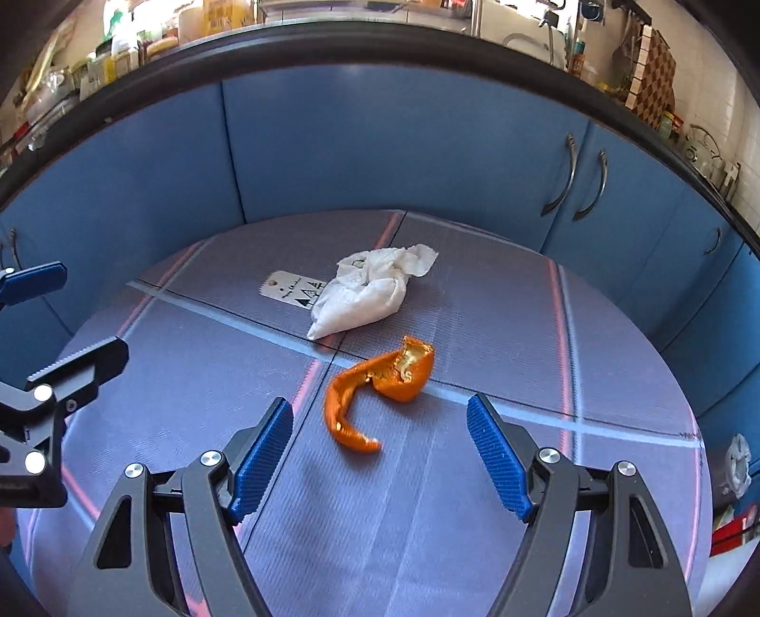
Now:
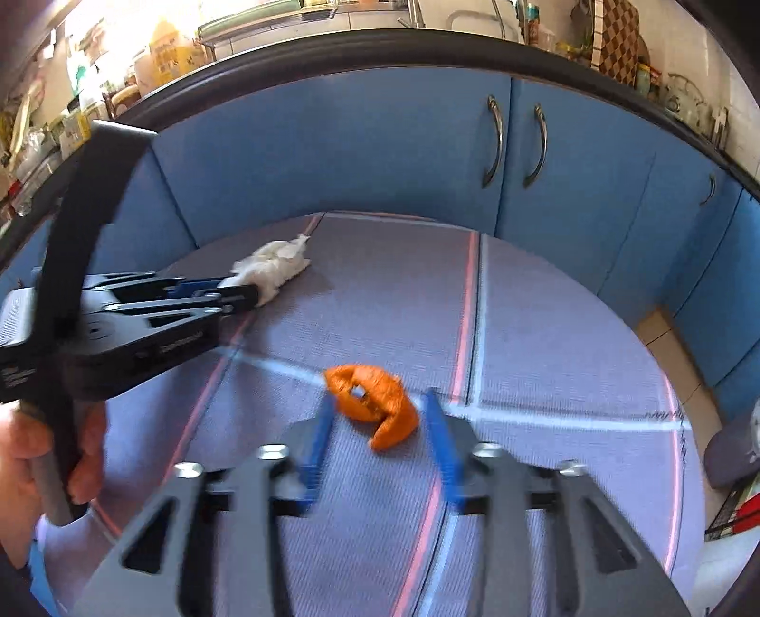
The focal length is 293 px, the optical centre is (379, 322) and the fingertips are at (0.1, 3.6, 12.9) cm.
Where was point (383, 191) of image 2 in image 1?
[448, 198]
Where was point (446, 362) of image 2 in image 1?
[552, 380]
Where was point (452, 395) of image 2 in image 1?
[563, 412]
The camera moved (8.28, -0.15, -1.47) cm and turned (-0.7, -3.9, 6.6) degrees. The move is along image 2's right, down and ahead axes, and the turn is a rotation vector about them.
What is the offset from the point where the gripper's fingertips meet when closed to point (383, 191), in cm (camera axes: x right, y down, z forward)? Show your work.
Match in image 1: (448, 198)
Lens distortion: too large to triangulate
Depth by eye ≈ 28.9 cm
Right of the camera ≈ 0.4 cm
Down from the camera ≈ -14.1 cm
Offset = (right, down, depth) - fingertips = (0.4, -14.1, 28.9) - (0.1, 3.6, 12.9) = (0.3, -17.7, 16.0) cm
Between the fingers? no
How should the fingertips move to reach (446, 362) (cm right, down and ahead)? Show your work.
Match in image 1: (552, 380)
Lens distortion: too large to triangulate
Depth by eye ≈ 16.3 cm
Right of the camera = (x - centre x) * depth / focal length = (446 - 379) * 16.3 / 293 = 3.7 cm
Down from the camera = (y - centre y) * depth / focal length = (362 - 322) * 16.3 / 293 = 2.2 cm
Offset = (right, down, depth) - fingertips = (3.7, 2.2, 16.3) - (0.1, 3.6, 12.9) = (3.6, -1.4, 3.4) cm
Between the fingers? no
